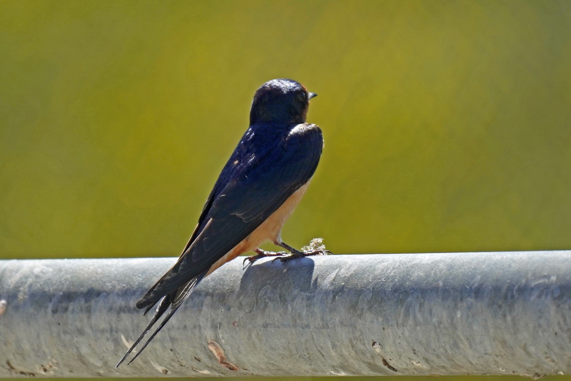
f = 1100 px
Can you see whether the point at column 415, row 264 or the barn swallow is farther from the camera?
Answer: barn swallow
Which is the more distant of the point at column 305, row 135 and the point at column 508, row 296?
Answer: point at column 305, row 135
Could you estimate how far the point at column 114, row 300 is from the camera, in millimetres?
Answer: 392
